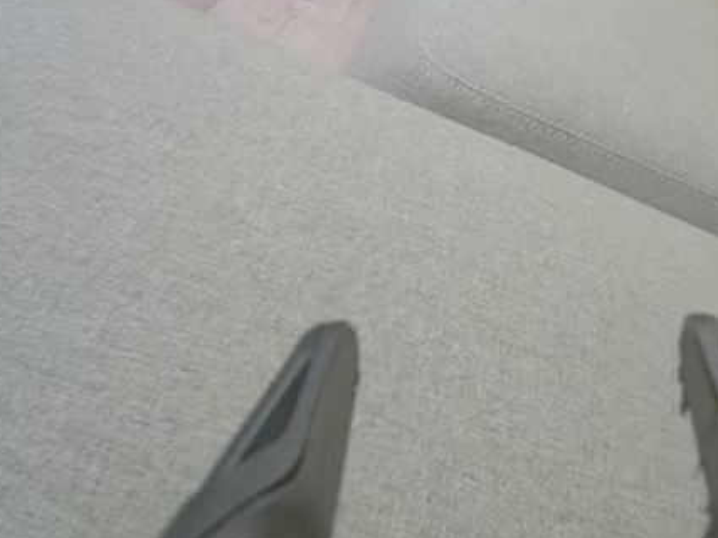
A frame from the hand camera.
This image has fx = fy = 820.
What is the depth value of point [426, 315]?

That's 11.6 in.

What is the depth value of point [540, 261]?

That's 13.7 in.

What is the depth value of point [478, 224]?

That's 14.2 in.

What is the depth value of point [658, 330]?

That's 13.1 in.

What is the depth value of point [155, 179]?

That's 12.4 in.

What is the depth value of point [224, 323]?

That's 10.3 in.

